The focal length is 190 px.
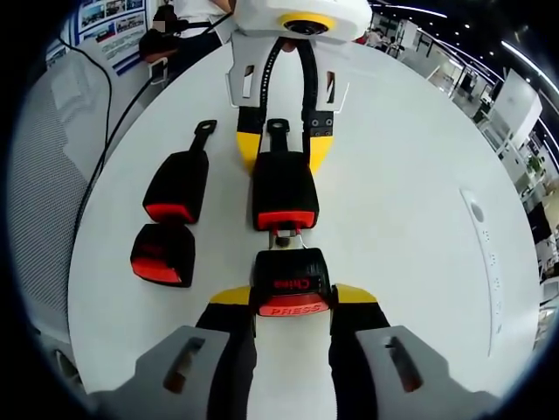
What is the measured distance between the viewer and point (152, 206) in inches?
4.90

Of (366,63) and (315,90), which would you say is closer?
(315,90)

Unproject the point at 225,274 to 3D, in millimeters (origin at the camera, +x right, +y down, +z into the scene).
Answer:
(-46, 51, 132)

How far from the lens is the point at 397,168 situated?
206 mm

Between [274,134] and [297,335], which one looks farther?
[274,134]

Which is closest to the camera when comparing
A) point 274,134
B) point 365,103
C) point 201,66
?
point 274,134

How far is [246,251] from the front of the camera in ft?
0.47

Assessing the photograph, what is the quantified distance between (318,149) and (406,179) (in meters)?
0.13

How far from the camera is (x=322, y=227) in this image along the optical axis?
0.16m

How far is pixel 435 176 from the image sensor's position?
212mm

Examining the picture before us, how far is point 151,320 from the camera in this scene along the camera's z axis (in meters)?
0.10

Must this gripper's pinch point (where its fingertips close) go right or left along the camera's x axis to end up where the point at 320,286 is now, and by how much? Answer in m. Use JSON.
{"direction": "right", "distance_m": 0.019}

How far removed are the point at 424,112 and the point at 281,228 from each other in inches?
18.68

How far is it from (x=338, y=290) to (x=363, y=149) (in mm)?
186

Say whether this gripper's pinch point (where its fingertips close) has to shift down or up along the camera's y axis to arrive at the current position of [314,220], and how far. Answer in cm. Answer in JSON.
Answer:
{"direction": "up", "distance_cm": 5.2}

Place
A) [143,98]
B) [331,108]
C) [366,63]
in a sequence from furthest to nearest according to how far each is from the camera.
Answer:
1. [143,98]
2. [366,63]
3. [331,108]

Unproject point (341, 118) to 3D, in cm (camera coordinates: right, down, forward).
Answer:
(8.5, -13.5, 24.5)

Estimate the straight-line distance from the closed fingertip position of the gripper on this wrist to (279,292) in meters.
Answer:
0.02

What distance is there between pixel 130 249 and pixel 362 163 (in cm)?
27.1

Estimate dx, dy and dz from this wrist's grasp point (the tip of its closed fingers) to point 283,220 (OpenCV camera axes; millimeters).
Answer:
(-5, -53, 13)

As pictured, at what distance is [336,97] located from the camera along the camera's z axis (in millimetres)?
129

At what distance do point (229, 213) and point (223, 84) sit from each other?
0.974ft

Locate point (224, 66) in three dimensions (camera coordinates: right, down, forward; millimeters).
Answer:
(-160, -371, 362)

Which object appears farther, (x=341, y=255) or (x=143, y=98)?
(x=143, y=98)

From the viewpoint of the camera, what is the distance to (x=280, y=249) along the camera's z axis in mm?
139

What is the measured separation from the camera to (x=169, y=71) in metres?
1.00

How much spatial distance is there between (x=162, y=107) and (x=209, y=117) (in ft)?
0.46
